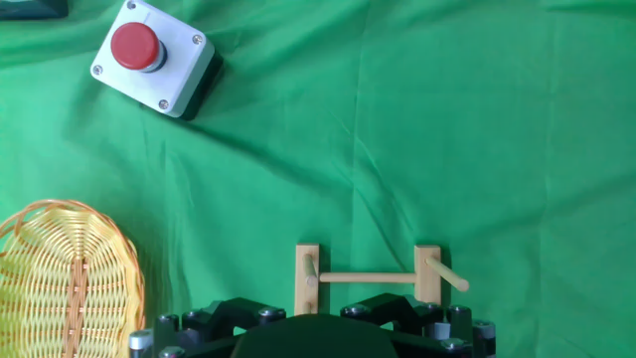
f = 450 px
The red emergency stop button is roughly 3.6 cm across.
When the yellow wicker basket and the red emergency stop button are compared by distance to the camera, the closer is the red emergency stop button.
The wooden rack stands 4.8 cm high.
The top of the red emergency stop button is 9.6 cm above the tabletop.
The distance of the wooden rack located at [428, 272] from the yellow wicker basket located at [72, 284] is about 32.6 cm.
